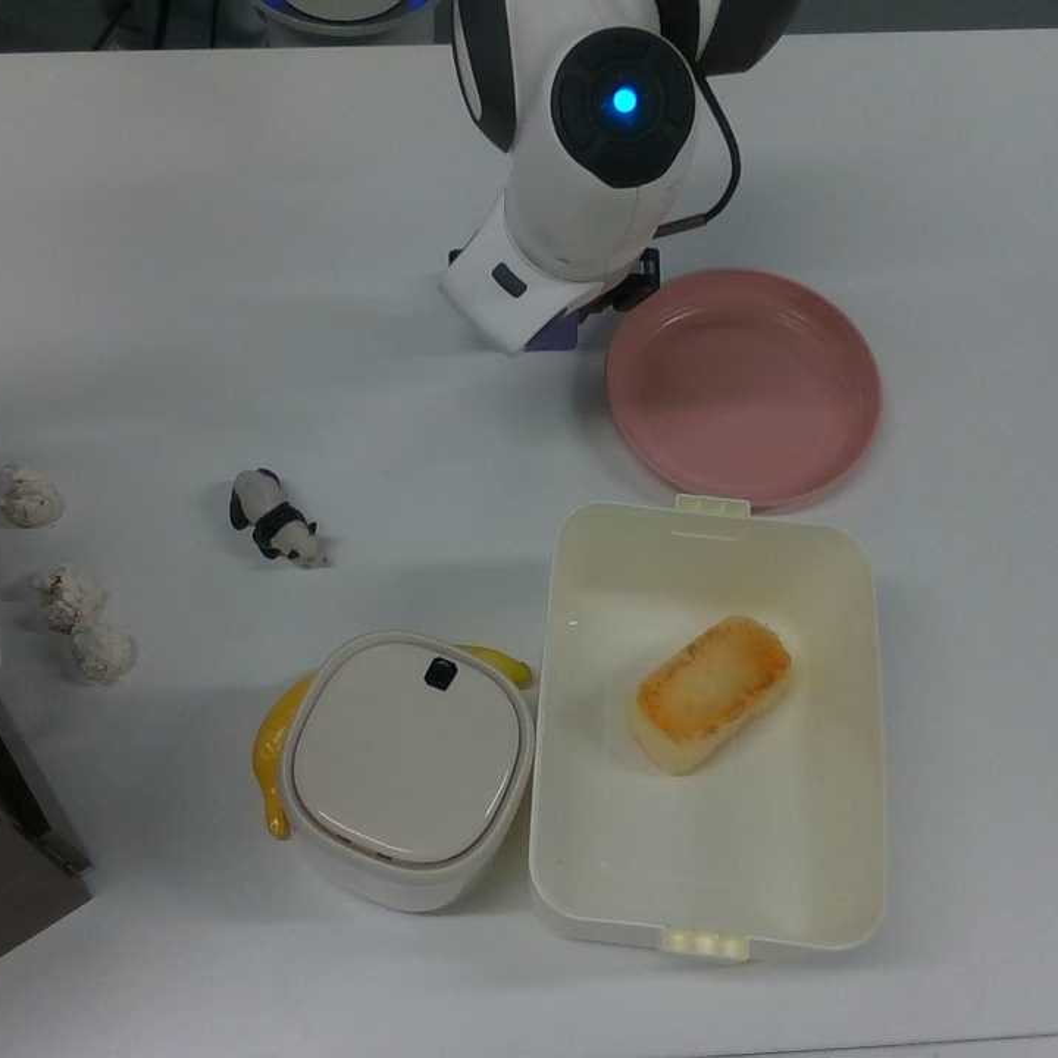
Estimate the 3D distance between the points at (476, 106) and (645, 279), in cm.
22.7
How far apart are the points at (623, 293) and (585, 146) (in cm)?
29.2
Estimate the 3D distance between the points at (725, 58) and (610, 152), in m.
0.125
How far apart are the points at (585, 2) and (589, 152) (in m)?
0.078
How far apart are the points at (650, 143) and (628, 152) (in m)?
0.011
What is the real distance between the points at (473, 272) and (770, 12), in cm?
20.7
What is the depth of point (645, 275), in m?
0.864
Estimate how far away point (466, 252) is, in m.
0.750
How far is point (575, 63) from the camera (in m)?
0.607
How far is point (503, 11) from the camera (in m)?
0.649
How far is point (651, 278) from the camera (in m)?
0.863
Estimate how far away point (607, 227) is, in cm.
65.5
